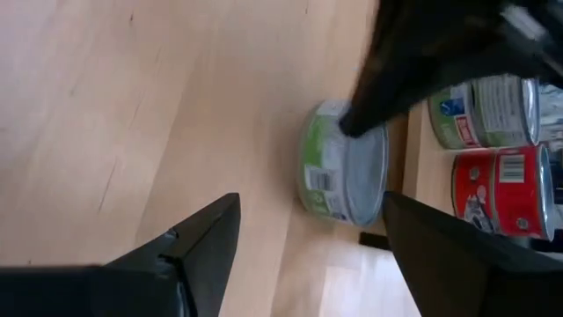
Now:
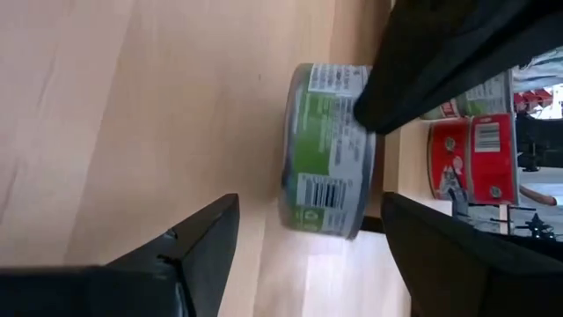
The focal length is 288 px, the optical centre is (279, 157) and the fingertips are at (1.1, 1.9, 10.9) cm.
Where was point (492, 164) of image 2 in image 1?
[517, 195]
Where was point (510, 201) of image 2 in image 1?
[539, 234]
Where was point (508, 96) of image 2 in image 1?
[527, 129]
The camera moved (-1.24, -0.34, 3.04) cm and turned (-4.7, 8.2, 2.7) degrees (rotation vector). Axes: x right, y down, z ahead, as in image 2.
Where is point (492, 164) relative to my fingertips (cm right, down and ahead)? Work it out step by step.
Match in image 1: (517, 195)
Lens distortion: small
Corrected for the turn = (517, 195) rotated by (4.7, -8.2, -2.7) degrees = (454, 159)
Parallax in x = 454 − 492 = -38 px
Pixels from centre = 454 − 279 = 175 px
Depth = (focal length × move right − pixels from centre × move ahead) ÷ parallax = (288 × (-1.24) − 175 × 3.04) ÷ (-38) = (-357.12 − 532) ÷ (-38) = -889.12 ÷ (-38) = 23.4 cm
Right of the camera ≈ 17.6 cm
Down from the camera ≈ 0.6 cm
From the fingertips = (right, down, depth) − fingertips = (17.6, 0.6, 23.4) − (1.1, 1.9, 10.9) = (16.5, -1.3, 12.5) cm
Would the fingertips close on that exact spot? no
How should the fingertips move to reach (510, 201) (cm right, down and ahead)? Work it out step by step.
Match in image 1: (539, 234)
Lens distortion: small
Corrected for the turn = (539, 234) rotated by (4.7, -8.2, -2.7) degrees = (471, 193)
Parallax in x = 471 − 510 = -39 px
Pixels from centre = 471 − 279 = 192 px
Depth = (focal length × move right − pixels from centre × move ahead) ÷ parallax = (288 × (-1.24) − 192 × 3.04) ÷ (-39) = (-357.12 − 583.68) ÷ (-39) = -940.8 ÷ (-39) = 24.1 cm
Right of the camera ≈ 19.7 cm
Down from the camera ≈ 3.7 cm
From the fingertips = (right, down, depth) − fingertips = (19.7, 3.7, 24.1) − (1.1, 1.9, 10.9) = (18.6, 1.8, 13.2) cm
Would the fingertips close on that exact spot? no
